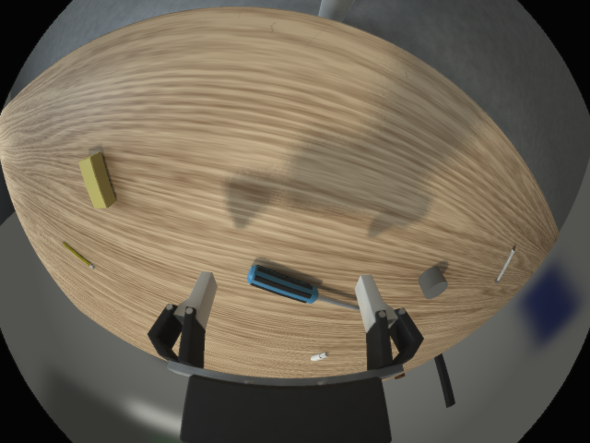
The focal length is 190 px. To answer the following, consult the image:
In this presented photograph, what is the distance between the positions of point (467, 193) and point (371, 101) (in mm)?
133

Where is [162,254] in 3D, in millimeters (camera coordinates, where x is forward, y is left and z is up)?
(191, 156, -39)

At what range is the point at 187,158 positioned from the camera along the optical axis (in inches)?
5.10

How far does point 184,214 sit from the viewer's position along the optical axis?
6.26 inches

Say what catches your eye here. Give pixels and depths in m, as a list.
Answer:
- pencil [505, 264]: 0.195 m
- plug [319, 356]: 0.343 m
- cylinder [432, 282]: 0.179 m
- screwdriver [289, 287]: 0.184 m
- block [97, 181]: 0.119 m

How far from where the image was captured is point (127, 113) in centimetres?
10.2

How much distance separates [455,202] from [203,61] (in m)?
0.240

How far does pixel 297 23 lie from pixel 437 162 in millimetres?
145

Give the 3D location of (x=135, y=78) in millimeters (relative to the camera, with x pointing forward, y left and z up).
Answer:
(87, 126, 113)

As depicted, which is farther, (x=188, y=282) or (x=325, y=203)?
(x=188, y=282)

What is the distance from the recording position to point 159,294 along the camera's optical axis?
0.814 feet

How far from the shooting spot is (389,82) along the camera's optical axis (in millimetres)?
95

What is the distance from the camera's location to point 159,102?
103 mm

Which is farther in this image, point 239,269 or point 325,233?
point 239,269

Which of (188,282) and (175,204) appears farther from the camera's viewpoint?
(188,282)

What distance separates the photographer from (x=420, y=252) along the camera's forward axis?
0.178m

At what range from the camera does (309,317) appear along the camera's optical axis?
25.2 centimetres

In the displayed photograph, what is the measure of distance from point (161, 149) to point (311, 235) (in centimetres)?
14.7
